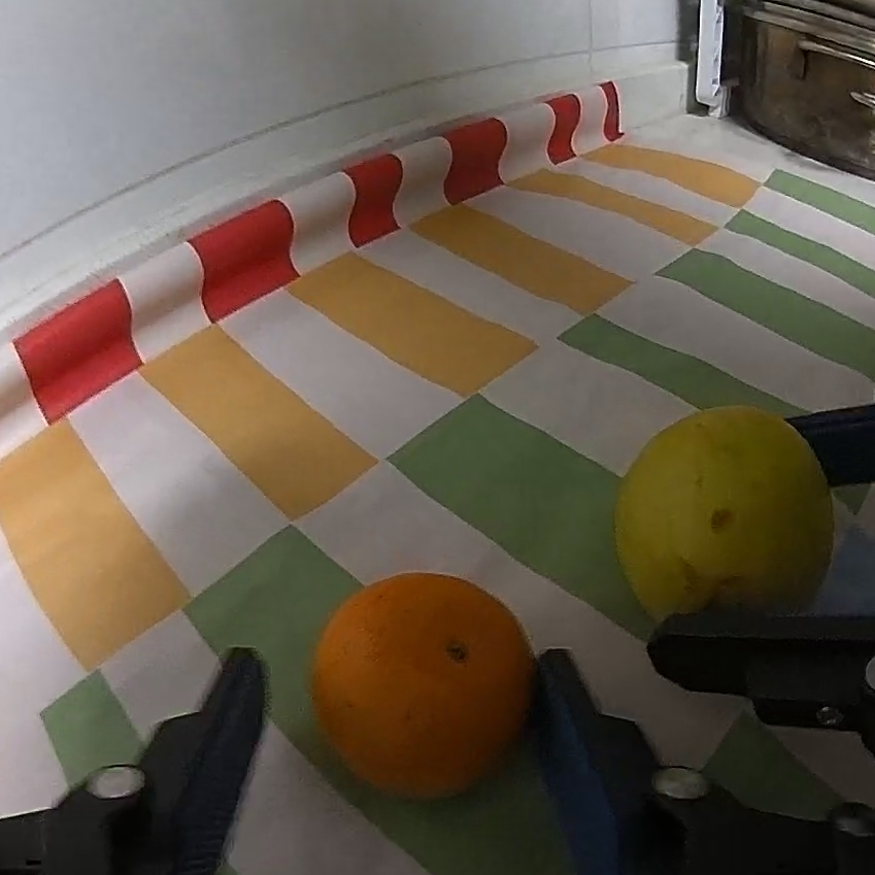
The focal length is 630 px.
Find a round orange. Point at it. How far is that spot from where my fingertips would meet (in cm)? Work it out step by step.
Where the fingertips would meet: at (395, 666), depth ≈ 13.1 cm
Round orange: at (424, 668), depth ≈ 10.1 cm
Ahead = object depth - fingertip depth = 10.1 - 13.1 = -3.0 cm
Right of the fingertips ≈ 0.5 cm
Down from the fingertips ≈ -0.8 cm
Distance = sqrt(ahead^2 + right^2 + down^2) = sqrt((-3.0)^2 + 0.5^2 + (-0.8)^2) = 3.1 cm
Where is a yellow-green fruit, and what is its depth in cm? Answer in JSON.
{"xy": [721, 505], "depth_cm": 10.2}
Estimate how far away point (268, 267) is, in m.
0.243
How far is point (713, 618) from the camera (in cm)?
10.1
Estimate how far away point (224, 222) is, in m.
0.221
